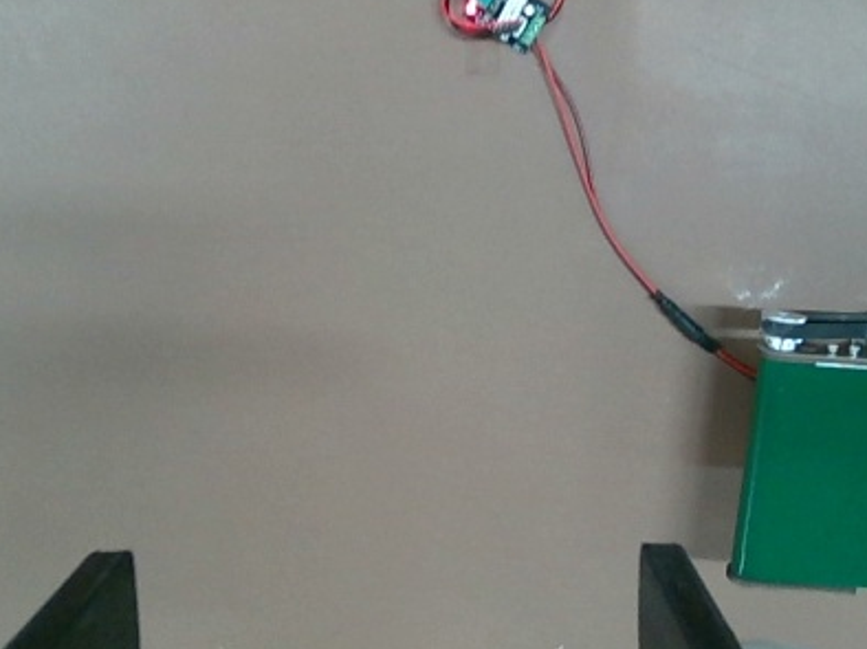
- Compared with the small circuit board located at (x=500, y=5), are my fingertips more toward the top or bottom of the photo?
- The fingertips are nearer the bottom of the photo than the small circuit board located at (x=500, y=5).
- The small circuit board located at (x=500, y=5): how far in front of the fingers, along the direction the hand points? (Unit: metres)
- 0.407 m in the pointing direction.
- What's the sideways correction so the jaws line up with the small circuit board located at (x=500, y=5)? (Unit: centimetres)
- 4.4 cm to the right, more or less.
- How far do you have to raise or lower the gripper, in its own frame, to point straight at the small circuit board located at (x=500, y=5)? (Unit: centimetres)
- It's 18.3 cm up in the gripper's frame.
